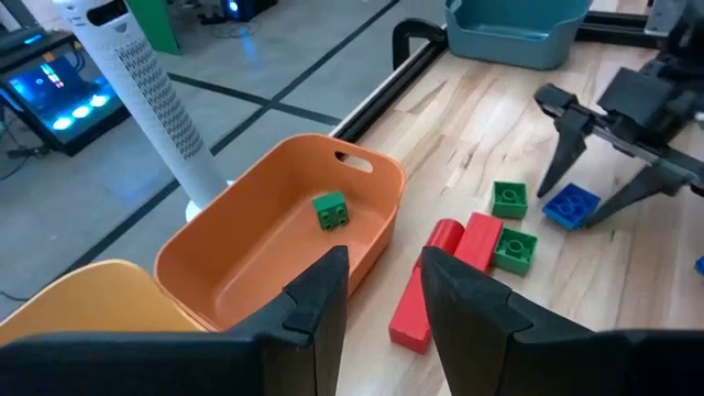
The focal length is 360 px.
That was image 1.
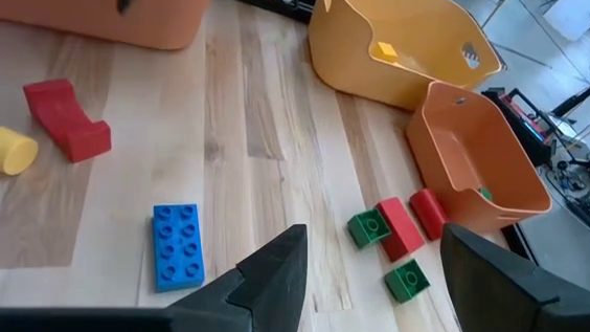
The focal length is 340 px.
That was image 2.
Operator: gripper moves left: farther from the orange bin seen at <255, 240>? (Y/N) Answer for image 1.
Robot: N.
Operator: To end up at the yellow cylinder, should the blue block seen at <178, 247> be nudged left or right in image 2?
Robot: left
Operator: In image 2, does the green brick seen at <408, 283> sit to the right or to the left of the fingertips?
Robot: right
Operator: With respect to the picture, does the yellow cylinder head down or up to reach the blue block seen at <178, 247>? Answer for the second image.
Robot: down
